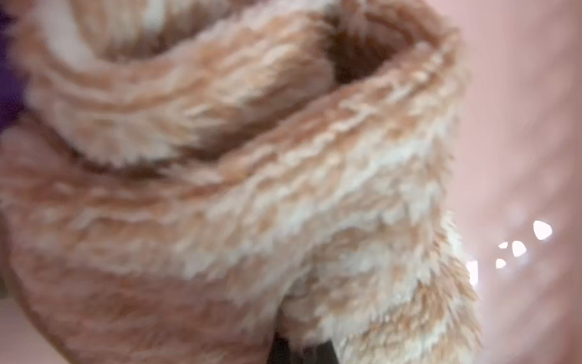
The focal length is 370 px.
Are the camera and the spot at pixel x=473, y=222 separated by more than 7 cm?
yes
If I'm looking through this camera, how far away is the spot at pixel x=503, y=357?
The depth is 14.0 cm.
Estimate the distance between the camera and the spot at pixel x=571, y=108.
Estimated at 12.5 cm.
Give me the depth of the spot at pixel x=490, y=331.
I'd estimate 13.8 cm.
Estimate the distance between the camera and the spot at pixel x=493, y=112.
Looks like 12.4 cm.
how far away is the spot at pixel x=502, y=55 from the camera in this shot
Approximately 12.1 cm.
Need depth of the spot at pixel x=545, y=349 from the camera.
It's 14.0 cm away.
